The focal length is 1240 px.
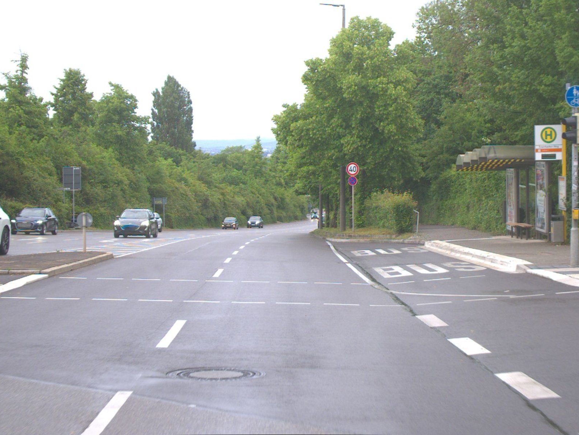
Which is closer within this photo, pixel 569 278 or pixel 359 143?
pixel 569 278

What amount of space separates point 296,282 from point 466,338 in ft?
31.6

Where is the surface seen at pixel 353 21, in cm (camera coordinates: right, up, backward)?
(313, 957, -6117)

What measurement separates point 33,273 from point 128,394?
48.0ft

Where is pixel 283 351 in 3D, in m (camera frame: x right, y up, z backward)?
(-0.06, -1.37, -12.78)

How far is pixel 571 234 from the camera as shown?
108 feet

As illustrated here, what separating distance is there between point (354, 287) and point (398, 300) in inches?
107

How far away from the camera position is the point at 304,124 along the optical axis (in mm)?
57602

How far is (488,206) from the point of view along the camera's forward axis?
4859 centimetres

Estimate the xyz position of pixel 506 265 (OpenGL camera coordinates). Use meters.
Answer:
(4.73, -1.03, -27.05)

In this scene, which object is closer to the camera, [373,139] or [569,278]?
[569,278]

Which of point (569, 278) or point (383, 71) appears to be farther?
point (383, 71)

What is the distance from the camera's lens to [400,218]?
1955 inches

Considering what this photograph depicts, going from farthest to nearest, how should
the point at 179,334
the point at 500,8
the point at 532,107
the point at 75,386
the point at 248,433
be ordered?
the point at 500,8 → the point at 532,107 → the point at 179,334 → the point at 75,386 → the point at 248,433

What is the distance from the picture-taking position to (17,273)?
23.9m

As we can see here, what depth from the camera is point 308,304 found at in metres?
18.7

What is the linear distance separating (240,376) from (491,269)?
1584 centimetres

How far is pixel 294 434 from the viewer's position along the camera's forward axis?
8255 mm

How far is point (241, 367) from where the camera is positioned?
11.4 metres

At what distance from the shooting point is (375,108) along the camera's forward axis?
56902mm

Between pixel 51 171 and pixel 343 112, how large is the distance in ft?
89.8

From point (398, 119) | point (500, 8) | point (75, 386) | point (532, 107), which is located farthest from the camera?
point (398, 119)

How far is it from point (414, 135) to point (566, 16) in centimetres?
2462
